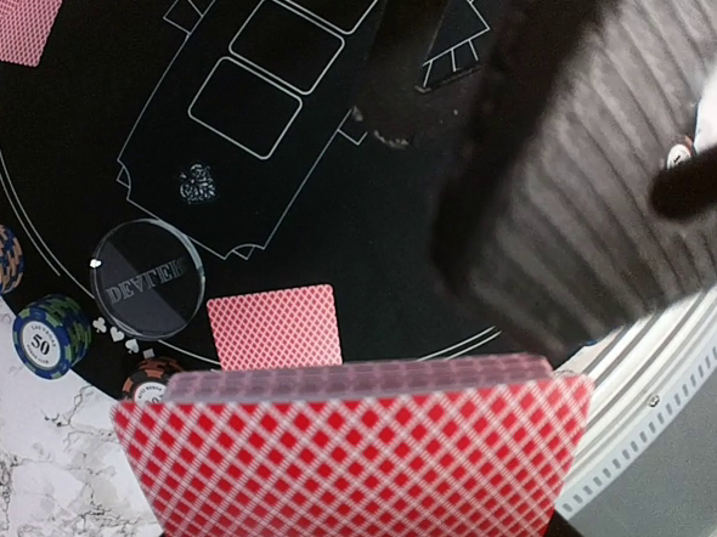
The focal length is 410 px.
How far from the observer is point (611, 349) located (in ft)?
0.767

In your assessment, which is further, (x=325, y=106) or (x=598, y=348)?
(x=598, y=348)

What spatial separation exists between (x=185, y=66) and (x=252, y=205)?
0.076m

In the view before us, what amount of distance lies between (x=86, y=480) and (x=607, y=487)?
1.334ft

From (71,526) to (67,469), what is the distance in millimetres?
71

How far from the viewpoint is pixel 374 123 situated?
0.273 feet

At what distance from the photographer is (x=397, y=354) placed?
211mm

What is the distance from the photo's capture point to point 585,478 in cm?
26.2

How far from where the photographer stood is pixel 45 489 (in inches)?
8.40

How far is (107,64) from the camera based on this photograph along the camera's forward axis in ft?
0.522

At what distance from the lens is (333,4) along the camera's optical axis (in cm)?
16.6

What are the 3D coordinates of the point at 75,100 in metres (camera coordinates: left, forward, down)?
(0.142, 0.161, -0.085)

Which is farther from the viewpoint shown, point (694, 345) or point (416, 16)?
point (694, 345)

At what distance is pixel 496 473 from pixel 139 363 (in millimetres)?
203

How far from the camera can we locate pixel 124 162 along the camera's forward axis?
17.2cm

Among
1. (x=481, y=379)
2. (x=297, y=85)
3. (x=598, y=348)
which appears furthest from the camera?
(x=598, y=348)

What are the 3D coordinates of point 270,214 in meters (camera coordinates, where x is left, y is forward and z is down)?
(0.041, 0.187, -0.025)

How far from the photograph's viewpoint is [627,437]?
0.258m

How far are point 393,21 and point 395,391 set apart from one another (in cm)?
6.9

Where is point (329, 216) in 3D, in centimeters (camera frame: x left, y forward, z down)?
(1.3, 19.1, -2.4)

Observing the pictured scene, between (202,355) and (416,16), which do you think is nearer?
(416,16)

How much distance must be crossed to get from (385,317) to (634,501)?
325mm

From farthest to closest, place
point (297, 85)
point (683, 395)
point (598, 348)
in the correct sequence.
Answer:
point (683, 395) > point (598, 348) > point (297, 85)
